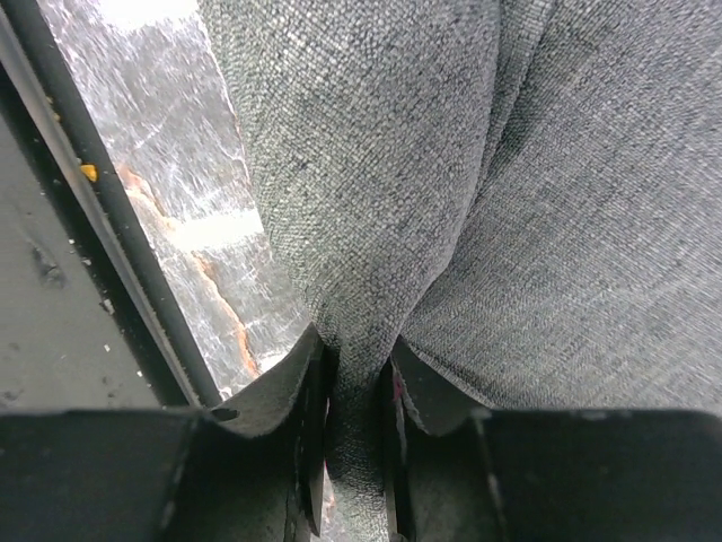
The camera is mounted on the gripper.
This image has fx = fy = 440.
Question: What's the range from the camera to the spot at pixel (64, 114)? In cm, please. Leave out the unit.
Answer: 13.1

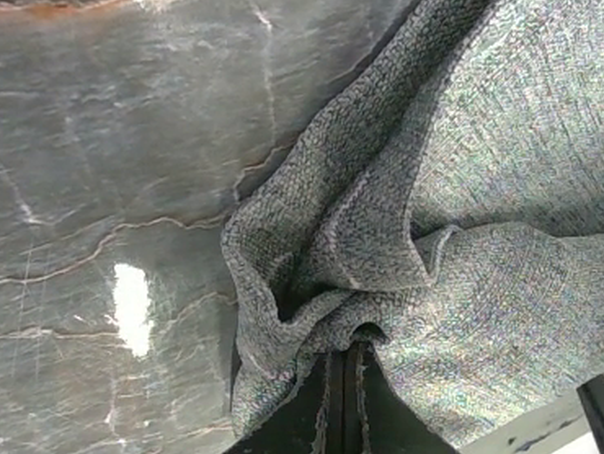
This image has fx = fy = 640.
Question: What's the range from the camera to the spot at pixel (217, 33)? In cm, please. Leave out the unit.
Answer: 9.1

